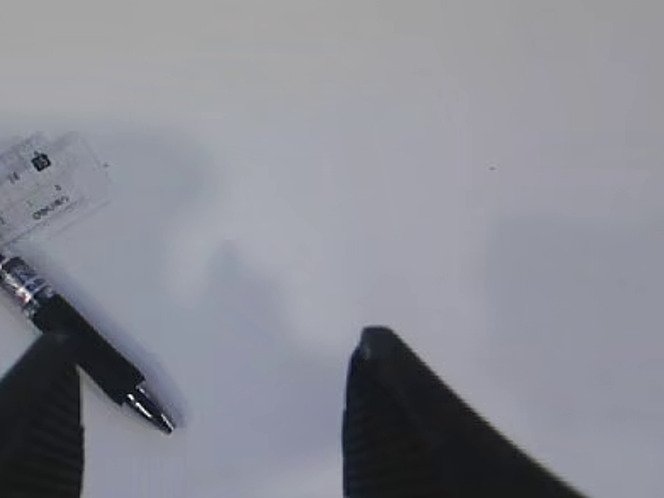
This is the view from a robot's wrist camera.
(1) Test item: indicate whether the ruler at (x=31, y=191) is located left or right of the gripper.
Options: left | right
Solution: left
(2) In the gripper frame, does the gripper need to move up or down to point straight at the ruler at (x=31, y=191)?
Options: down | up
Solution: down
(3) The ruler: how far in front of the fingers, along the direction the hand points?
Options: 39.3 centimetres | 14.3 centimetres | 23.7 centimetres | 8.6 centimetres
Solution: 14.3 centimetres
